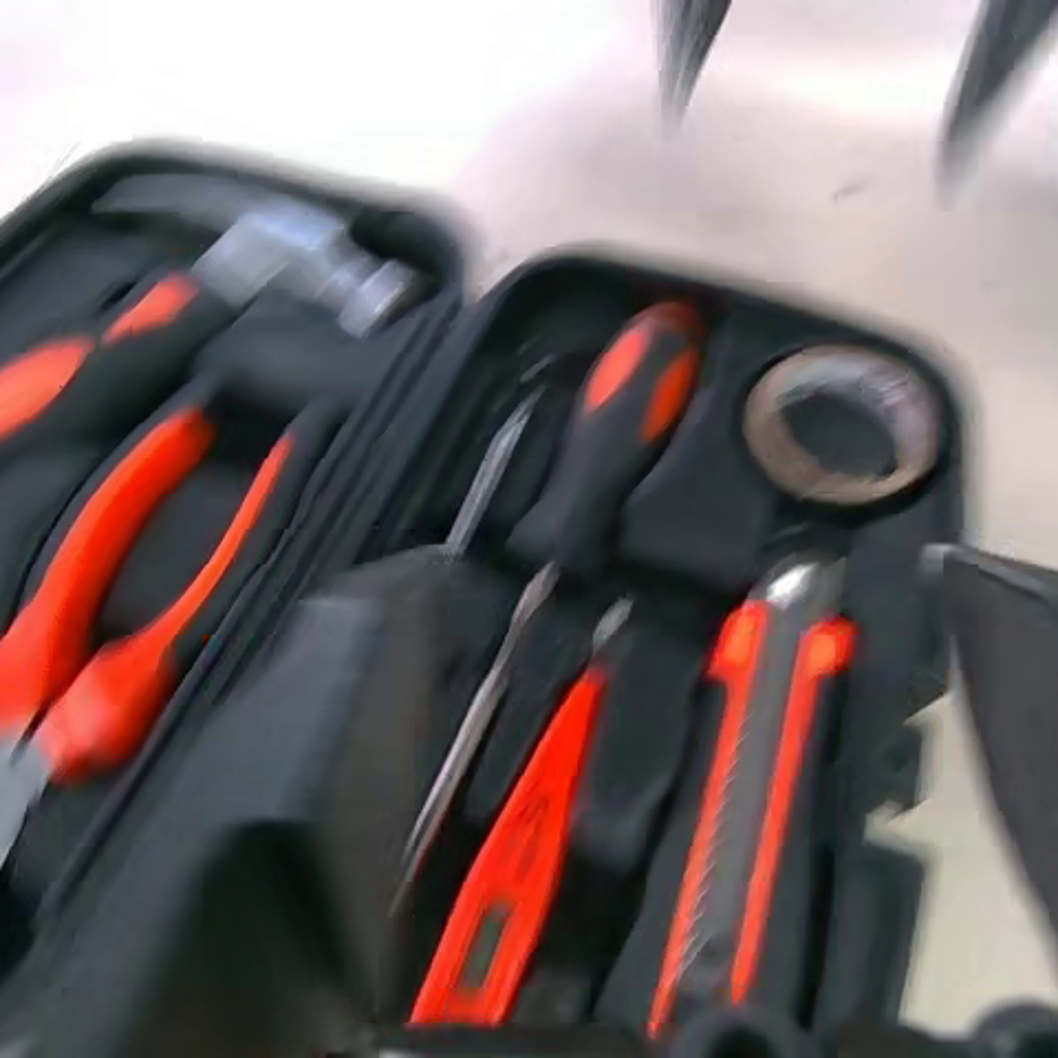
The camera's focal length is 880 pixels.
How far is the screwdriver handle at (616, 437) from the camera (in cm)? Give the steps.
Real size ≈ 2.1 cm
Edges: (574, 416), (653, 455)
Apparent size = √((653 - 574)² + (455 - 416)²) = 88 px
Depth = focal length × real size / apparent size = 880 × 2.1 / 88 = 21.0 cm
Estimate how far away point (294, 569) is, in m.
0.18
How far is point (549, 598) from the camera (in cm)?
19.7
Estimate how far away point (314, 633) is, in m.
0.07
